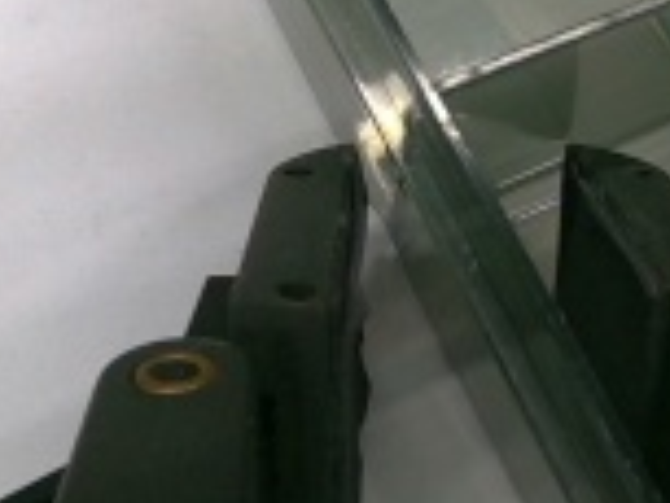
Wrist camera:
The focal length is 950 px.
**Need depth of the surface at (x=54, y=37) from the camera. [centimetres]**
Depth: 12.1cm.

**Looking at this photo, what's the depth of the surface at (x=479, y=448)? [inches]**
Roughly 4.2in.

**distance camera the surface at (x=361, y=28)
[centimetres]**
It's about 7.4cm away.

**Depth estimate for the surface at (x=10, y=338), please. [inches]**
About 4.3in.

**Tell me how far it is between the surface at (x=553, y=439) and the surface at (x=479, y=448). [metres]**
Roughly 0.037m.

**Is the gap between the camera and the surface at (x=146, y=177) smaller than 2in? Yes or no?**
no

